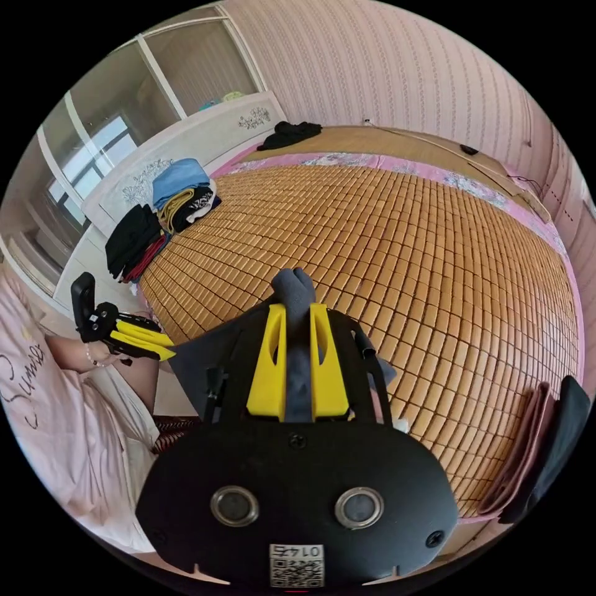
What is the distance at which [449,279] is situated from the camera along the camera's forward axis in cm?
22.7

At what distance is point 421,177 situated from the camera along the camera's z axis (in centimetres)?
37.7

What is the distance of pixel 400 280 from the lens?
25.0 centimetres

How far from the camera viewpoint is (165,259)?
1.650ft

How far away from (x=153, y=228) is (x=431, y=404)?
878 mm

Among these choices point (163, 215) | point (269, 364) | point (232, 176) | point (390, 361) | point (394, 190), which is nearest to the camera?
point (269, 364)

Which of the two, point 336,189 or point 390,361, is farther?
point 336,189

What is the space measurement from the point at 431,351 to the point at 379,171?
1.795ft

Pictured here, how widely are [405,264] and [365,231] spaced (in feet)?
0.35

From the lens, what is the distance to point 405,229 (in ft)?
0.96

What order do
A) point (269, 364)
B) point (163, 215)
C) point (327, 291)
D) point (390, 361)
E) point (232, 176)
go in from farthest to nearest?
point (232, 176)
point (163, 215)
point (327, 291)
point (390, 361)
point (269, 364)

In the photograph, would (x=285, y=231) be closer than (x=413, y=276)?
No

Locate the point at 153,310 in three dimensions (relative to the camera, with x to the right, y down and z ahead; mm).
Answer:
(-412, 15, 389)

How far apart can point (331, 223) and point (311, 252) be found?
97mm

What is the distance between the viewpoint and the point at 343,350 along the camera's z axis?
80 mm

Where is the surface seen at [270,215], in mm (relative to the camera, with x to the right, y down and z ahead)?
(-77, -239, 427)

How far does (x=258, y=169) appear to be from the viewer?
0.68 meters

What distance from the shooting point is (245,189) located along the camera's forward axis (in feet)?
1.89

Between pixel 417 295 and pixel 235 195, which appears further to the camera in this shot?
pixel 235 195

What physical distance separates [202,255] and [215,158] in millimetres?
990

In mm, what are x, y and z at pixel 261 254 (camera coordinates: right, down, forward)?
(-83, -108, 359)

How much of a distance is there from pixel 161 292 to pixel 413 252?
625 millimetres

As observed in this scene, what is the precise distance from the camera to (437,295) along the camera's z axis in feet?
0.72
